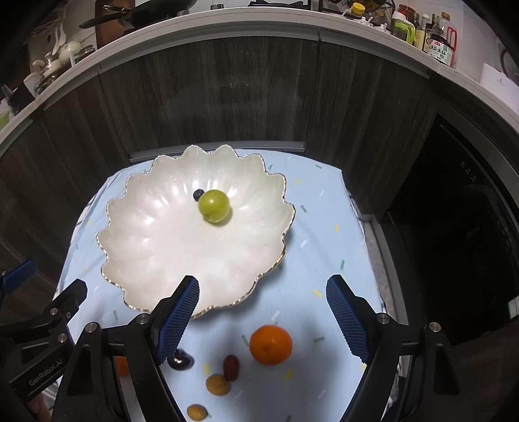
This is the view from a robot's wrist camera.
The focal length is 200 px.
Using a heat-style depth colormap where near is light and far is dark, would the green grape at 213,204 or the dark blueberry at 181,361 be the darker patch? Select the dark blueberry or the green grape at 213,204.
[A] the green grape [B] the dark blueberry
A
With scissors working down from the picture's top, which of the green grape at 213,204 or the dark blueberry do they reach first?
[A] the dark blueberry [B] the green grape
B
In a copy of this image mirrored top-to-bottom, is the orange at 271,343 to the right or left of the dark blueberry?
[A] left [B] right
B
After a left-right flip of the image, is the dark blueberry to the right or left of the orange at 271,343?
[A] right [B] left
A
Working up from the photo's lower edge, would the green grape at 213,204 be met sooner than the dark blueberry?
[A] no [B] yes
A
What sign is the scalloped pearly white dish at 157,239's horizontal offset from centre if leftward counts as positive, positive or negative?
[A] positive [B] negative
A
